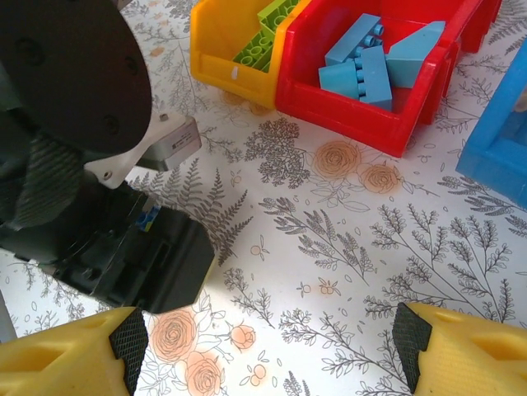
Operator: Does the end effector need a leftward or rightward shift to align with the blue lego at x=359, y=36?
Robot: Right, judging by the image.
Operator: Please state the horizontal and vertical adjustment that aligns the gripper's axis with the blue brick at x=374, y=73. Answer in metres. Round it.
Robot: It's 0.09 metres to the right and 0.05 metres up in the gripper's frame.
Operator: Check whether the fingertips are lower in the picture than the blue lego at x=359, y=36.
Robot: Yes.
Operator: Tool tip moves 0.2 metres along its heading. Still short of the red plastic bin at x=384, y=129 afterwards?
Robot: no
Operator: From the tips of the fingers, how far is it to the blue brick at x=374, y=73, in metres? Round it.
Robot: approx 0.24 metres
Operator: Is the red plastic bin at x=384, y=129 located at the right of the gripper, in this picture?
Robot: yes
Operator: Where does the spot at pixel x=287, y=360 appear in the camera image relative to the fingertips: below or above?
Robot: In the camera image, the spot at pixel x=287, y=360 is below the fingertips.
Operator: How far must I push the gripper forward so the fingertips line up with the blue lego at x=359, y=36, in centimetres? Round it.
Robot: Estimated 26 centimetres.
